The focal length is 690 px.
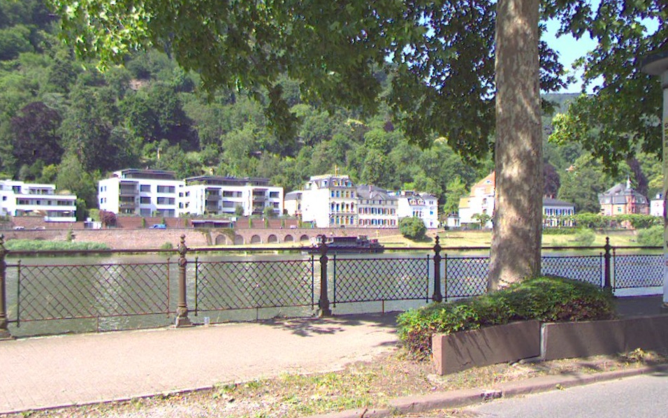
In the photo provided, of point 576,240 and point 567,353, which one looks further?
point 576,240

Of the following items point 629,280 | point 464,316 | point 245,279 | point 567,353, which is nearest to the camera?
point 464,316

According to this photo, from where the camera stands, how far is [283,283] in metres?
11.0

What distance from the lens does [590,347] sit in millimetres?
8649

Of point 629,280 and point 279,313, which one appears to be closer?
point 279,313

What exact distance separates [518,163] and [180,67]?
5011 millimetres

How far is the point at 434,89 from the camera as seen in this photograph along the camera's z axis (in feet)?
54.2

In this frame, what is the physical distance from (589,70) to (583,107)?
1.18 meters

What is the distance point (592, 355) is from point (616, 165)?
17.7 m

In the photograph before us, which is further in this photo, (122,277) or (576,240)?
(576,240)

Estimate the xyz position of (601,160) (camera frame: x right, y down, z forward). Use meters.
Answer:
(8.95, -1.56, 23.92)

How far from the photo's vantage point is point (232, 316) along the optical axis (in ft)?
34.7

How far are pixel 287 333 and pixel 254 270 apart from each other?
70.0 inches

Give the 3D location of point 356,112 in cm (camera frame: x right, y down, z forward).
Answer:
(55, -238, 1791)

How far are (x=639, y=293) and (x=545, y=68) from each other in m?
5.20

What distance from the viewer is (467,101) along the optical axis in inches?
615

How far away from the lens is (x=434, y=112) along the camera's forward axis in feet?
58.4

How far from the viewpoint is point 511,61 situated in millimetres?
9104

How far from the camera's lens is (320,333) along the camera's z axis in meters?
9.16

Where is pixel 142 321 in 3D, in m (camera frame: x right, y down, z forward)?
(-2.78, 1.56, 9.77)

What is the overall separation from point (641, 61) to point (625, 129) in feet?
27.6

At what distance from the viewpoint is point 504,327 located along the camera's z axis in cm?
780

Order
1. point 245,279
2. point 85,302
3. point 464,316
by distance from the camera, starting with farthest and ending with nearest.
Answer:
point 245,279, point 85,302, point 464,316
